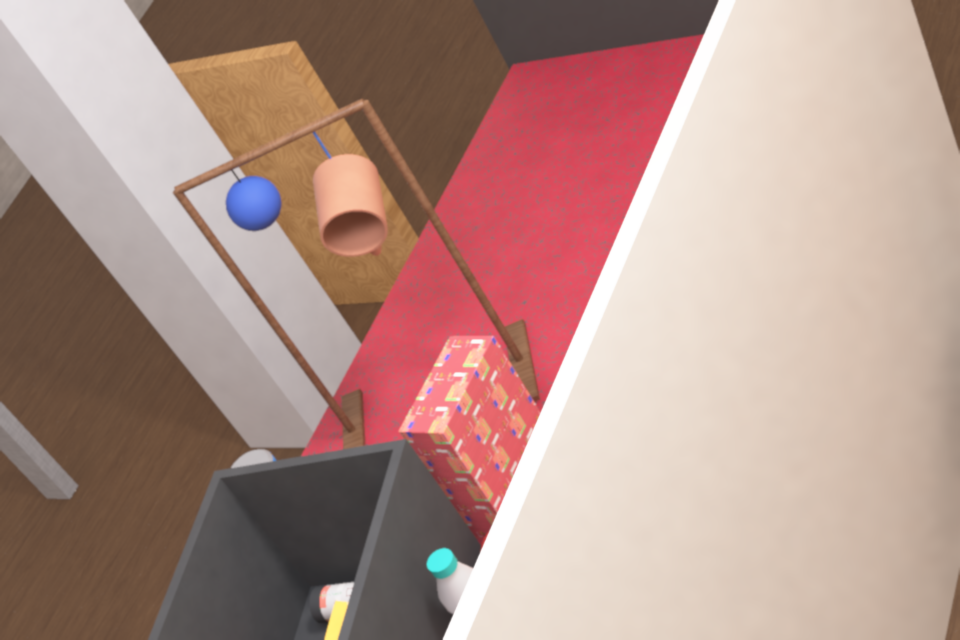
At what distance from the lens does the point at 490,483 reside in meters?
1.790

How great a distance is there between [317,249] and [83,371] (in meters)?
0.816

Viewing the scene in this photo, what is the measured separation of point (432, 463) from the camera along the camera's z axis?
1774mm

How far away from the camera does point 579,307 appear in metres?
2.093

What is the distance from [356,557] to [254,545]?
12.4 cm

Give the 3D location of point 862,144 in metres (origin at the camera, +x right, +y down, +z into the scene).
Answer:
(0.515, -0.236, 2.078)

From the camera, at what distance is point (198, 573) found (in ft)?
5.682

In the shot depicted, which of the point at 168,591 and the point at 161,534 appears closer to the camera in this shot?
the point at 168,591

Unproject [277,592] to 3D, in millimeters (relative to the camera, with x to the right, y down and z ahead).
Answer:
(-244, 329, 1862)

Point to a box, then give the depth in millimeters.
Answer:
(472, 427), 1761 millimeters

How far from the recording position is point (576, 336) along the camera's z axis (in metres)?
1.445

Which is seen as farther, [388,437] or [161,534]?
[161,534]

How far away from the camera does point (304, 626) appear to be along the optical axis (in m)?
1.884

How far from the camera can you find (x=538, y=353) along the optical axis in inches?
81.19

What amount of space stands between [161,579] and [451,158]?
1294 mm

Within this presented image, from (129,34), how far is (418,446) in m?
1.386

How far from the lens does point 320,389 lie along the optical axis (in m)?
2.044
